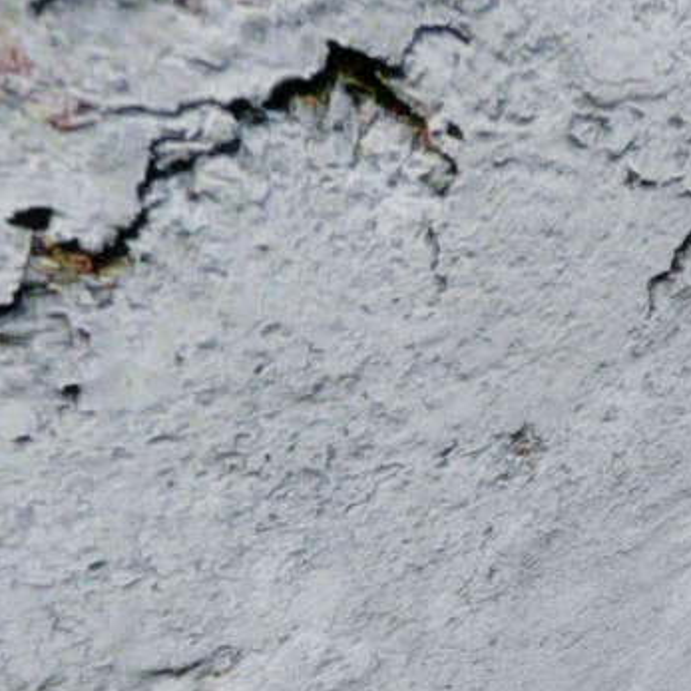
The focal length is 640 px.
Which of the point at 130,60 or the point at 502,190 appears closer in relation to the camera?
the point at 130,60

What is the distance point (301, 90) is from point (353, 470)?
27.3 inches

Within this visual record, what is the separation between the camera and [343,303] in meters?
1.16

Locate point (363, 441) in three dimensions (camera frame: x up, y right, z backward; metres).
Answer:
(-0.20, 0.04, -1.28)

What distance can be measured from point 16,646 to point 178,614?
10.6 inches

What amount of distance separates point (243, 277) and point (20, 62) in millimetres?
377

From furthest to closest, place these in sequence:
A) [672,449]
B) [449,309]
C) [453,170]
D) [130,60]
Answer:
[672,449] > [449,309] > [453,170] > [130,60]

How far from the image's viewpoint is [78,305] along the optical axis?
98 centimetres

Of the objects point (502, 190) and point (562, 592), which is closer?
point (502, 190)

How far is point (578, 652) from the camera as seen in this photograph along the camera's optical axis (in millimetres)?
1997

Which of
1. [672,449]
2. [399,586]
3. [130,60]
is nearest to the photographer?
[130,60]

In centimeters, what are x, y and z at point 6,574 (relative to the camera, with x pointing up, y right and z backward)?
(-38, -55, -105)

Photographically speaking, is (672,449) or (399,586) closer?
(399,586)

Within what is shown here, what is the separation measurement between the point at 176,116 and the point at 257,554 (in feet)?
2.59

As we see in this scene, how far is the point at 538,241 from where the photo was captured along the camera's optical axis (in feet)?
4.31

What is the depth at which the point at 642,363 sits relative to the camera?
1602 mm

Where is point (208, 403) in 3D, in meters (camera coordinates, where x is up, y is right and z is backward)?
(-0.11, -0.23, -1.11)

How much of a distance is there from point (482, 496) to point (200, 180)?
957 mm

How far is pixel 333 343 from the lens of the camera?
1182mm

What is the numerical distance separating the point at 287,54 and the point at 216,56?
0.10m

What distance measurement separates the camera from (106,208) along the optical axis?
3.14ft

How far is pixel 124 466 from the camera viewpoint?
108 cm

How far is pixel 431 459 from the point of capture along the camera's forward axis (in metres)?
1.38
